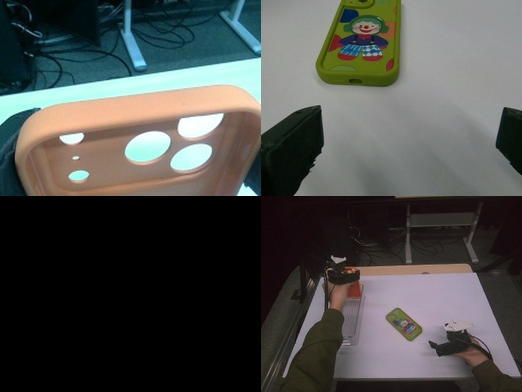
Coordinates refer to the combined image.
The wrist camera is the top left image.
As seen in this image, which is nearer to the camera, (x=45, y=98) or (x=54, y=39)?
(x=45, y=98)

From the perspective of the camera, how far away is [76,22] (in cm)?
133.6

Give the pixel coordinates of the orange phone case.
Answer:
[142, 164]

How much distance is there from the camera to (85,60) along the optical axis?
145.8 centimetres

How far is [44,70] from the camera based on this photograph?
4.570ft

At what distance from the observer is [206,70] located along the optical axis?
39.1 centimetres

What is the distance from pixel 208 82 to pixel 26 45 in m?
1.216

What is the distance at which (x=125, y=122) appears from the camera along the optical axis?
6.3 cm

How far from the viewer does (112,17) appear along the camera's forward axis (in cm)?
175.3

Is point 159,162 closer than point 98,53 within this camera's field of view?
Yes

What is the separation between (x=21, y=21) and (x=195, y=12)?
1.211 metres

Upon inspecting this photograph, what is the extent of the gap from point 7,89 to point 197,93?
133.5 centimetres

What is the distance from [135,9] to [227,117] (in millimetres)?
1921

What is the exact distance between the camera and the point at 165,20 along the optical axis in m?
1.792

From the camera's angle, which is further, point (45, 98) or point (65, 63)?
point (65, 63)

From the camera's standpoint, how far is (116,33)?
5.418 feet

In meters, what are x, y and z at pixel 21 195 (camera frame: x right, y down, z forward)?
(-0.034, 0.030, 0.074)

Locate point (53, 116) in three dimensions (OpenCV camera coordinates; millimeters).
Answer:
(-21, 5, 65)
